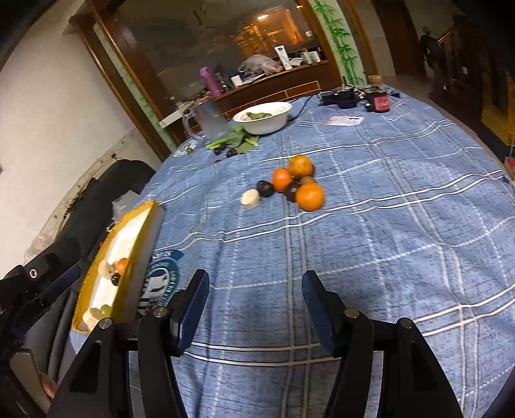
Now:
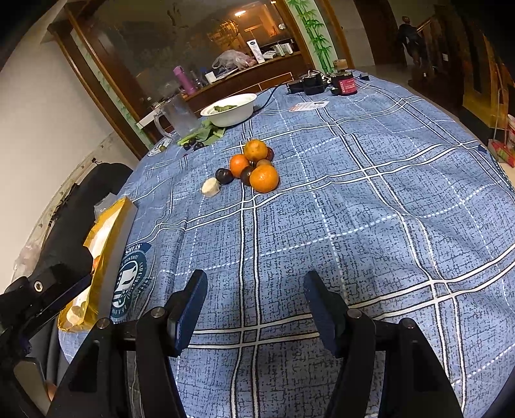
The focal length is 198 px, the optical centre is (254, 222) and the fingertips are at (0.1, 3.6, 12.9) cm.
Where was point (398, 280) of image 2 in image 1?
[434, 305]
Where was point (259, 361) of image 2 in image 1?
[312, 379]
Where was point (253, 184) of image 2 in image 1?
[300, 202]
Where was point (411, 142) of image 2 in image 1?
[446, 171]
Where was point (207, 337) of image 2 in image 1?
[253, 355]
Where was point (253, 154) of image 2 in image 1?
[299, 170]
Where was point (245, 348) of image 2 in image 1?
[296, 366]
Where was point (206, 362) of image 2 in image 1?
[252, 379]
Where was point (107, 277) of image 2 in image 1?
[134, 283]
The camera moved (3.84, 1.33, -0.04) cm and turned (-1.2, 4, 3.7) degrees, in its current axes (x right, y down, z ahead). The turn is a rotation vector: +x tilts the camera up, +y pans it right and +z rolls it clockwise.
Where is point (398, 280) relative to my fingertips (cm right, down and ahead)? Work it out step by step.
In image 1: (434, 305)
Lens distortion: too large to triangulate
Depth: about 11.1 cm
Right of the camera: about 10.5 cm
Down from the camera: about 4.3 cm
Offset = (right, down, depth) - fingertips = (10.5, 4.3, 11.1) - (0.1, 3.6, 12.9) = (10.4, 0.7, -1.8) cm
If I closed now, would that point be between the fingertips? no
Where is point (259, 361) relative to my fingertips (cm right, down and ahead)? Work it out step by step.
In image 1: (312, 379)
Lens distortion: too large to triangulate
Depth: about 11.6 cm
Right of the camera: about 0.4 cm
Down from the camera: about 10.0 cm
Offset = (right, down, depth) - fingertips = (0.4, 10.0, 11.6) - (0.1, 3.6, 12.9) = (0.3, 6.4, -1.3) cm
If I closed now, would that point be between the fingertips? no
